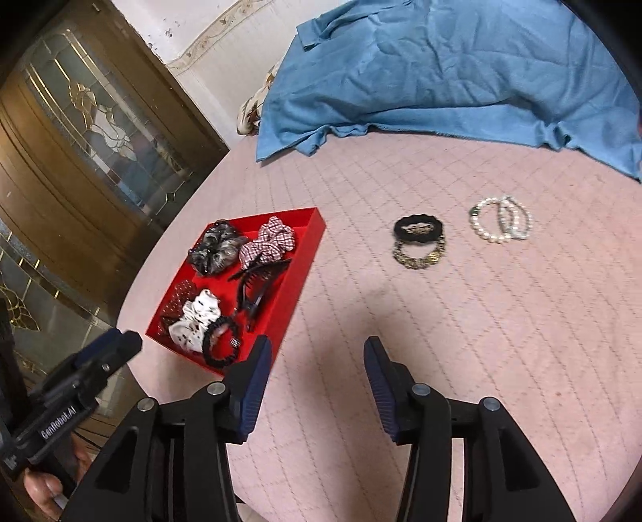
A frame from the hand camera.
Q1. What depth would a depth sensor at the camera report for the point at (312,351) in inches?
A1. 9.4 in

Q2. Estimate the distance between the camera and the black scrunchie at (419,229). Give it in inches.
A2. 10.1 in

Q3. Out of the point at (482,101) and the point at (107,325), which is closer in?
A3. the point at (482,101)

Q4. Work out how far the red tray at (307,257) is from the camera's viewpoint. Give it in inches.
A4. 11.8 in

